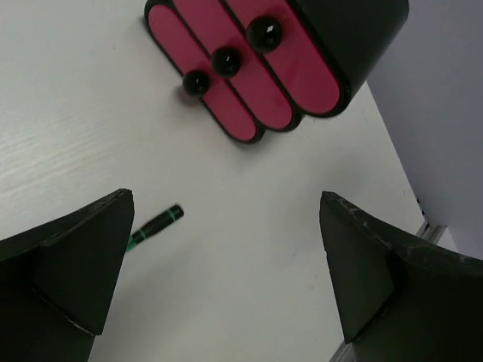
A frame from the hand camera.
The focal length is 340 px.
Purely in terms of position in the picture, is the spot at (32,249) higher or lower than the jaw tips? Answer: Lower.
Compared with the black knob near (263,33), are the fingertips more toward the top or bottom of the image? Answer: Bottom.
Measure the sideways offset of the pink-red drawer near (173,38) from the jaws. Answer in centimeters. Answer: Left: 6.6 centimeters.
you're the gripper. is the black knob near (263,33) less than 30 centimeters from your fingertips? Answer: Yes.
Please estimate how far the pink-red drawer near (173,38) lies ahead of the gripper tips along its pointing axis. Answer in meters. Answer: 0.253 meters.
